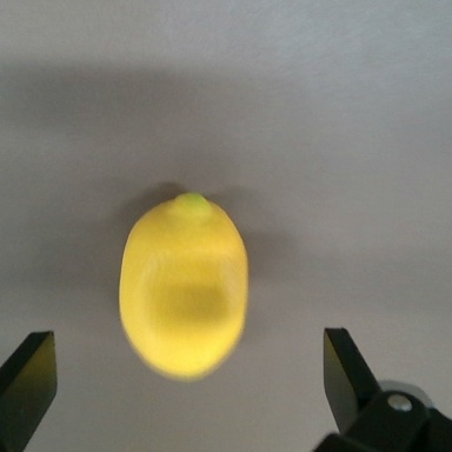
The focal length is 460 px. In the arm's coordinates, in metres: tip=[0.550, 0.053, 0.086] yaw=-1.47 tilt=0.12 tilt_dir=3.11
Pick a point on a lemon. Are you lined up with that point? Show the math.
Lemon: at (184, 276)
Spot straight below the gripper: (195, 290)
Error right in the picture ~ -0.004 m
Error up in the picture ~ 0.006 m
Picture right, in the arm's axes = (cos(yaw), sin(yaw)) = (cos(-1.47), sin(-1.47)) = (0.101, -0.995)
Picture up, in the arm's axes = (-sin(yaw), cos(yaw)) = (0.995, 0.101)
Move = error right * picture right + error up * picture up = -0.004 * (0.101, -0.995) + 0.006 * (0.995, 0.101) = (0.006, 0.005) m
Target = tip + move = (0.550, 0.053) + (0.006, 0.005) = (0.556, 0.058) m
Length of the move = sqrt(0.006**2 + 0.005**2) = 0.008 m
Lined up (within 0.02 m)? 0.008 < 0.02, so yes
